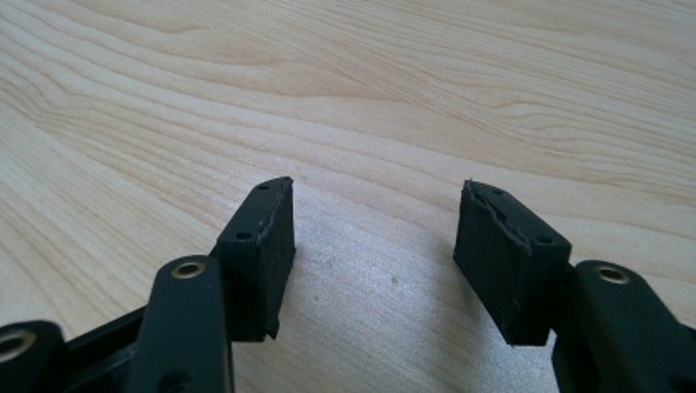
At what distance from the camera does the spot at pixel x=432, y=245 appear? Use cm. A rough figure will do.
~11 cm
Distance of the spot at pixel x=525, y=152 from the lens? Use cm. A rough figure will do.
~13 cm
How far does the spot at pixel x=525, y=152 sit from the spot at pixel x=380, y=54? Use cm. A rough figure will do.
~8 cm
What's the z-distance of the spot at pixel x=448, y=65 from the camera? Use cm. A rough figure will do.
~16 cm
What's the z-distance of the spot at pixel x=388, y=170 from the camera? Use cm. A rough figure will do.
~13 cm
Please tell me the depth of the spot at pixel x=380, y=54 as seen from the camera. Use cm. A rough figure will do.
~17 cm
What's the as-the-crow-flies distance from the spot at pixel x=388, y=170 to the spot at pixel x=160, y=165? Use cm. A rough figure will do.
~8 cm
